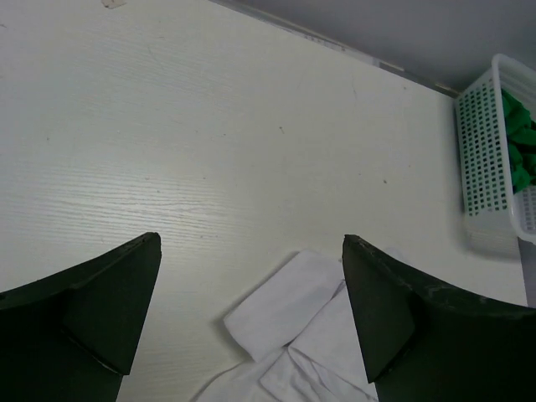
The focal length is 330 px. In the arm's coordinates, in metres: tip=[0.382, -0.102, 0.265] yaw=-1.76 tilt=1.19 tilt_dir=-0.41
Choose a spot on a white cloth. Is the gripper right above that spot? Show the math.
White cloth: pixel (295, 327)
Going straight down, the gripper lands at: (151, 269)
Gap right in the picture ≈ 0.163 m
Gap up in the picture ≈ -0.064 m
Picture right, in the arm's axes = (cos(yaw), sin(yaw)) = (cos(-1.76), sin(-1.76)) = (-0.188, -0.982)
Picture up, in the arm's axes = (-sin(yaw), cos(yaw)) = (0.982, -0.188)
Move = gap right · picture right + gap up · picture up = 0.163 · (-0.188, -0.982) + (-0.064) · (0.982, -0.188) = (-0.093, -0.148) m
New position = tip + move = (0.382, -0.102) + (-0.093, -0.148) = (0.289, -0.250) m
Distance to move = √((-0.093)² + (-0.148)²) = 0.175 m
Lined up (within 0.02 m)? 0.175 ≥ 0.02, so no
